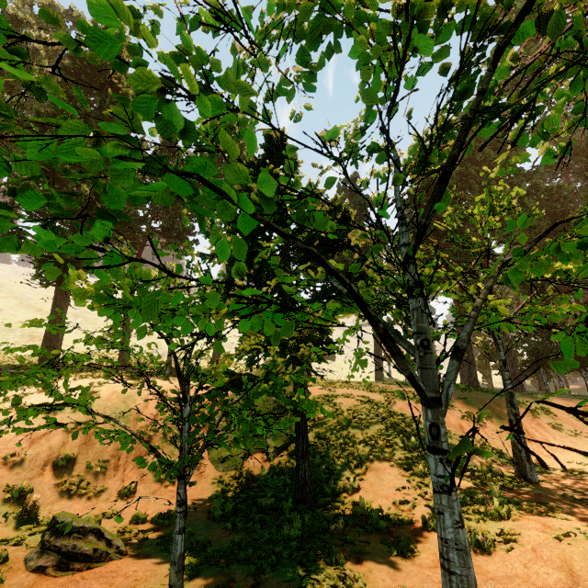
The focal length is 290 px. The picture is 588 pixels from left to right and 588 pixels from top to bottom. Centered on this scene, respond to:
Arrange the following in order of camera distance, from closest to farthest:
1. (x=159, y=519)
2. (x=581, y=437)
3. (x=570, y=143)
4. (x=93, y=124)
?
1. (x=570, y=143)
2. (x=159, y=519)
3. (x=581, y=437)
4. (x=93, y=124)

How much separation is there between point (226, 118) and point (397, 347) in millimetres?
4075

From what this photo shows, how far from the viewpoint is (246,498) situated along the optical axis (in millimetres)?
10086

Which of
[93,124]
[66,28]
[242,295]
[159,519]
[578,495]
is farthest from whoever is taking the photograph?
[66,28]

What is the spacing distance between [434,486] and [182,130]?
10.2 feet

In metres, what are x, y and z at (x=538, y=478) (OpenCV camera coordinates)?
(9.58, 7.21, 11.50)

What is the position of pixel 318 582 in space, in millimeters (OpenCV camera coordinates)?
(437, 5190, 5281)

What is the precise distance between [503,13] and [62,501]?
5493 cm

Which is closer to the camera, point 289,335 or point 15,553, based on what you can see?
point 289,335

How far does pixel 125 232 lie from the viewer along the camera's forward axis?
82.9 feet

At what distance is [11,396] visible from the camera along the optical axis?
1361 cm

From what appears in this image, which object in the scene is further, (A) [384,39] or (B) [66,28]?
(B) [66,28]

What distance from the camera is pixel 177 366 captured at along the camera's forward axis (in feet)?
12.9

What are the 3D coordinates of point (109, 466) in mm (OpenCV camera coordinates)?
(-6887, 6441, 10992)

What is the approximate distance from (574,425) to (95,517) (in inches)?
960

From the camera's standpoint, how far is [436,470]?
2.34 m

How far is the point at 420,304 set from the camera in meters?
2.70

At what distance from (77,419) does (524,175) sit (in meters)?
44.5

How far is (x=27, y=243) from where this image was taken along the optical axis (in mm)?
1730

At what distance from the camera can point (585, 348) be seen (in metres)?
1.73

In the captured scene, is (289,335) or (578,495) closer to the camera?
(289,335)

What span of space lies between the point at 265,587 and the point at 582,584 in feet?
16.9

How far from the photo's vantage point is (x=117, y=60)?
1.79 m
